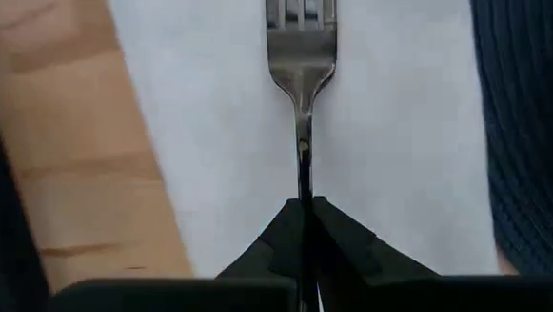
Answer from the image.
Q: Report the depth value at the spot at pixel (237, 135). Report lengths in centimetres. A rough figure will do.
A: 13 centimetres.
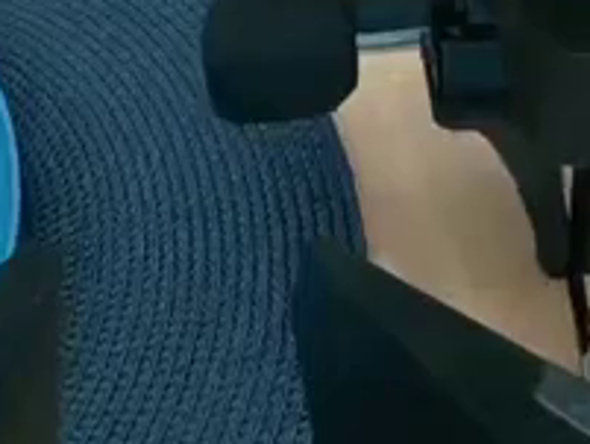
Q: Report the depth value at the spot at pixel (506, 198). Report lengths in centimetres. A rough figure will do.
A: 32 centimetres.
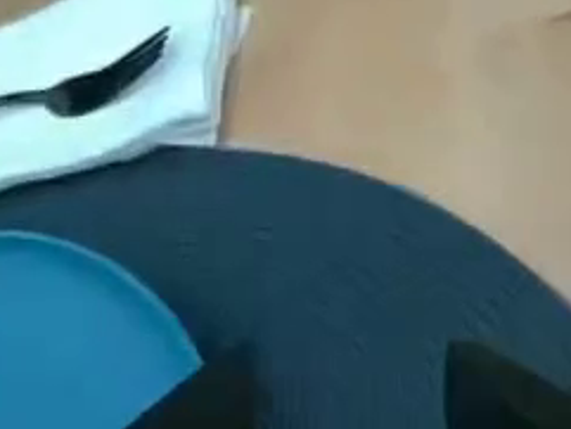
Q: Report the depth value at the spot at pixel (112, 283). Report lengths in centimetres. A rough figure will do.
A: 24 centimetres.
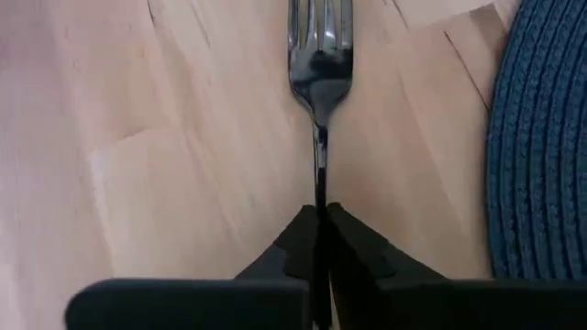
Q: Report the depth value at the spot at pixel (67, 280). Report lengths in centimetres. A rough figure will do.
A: 11 centimetres.
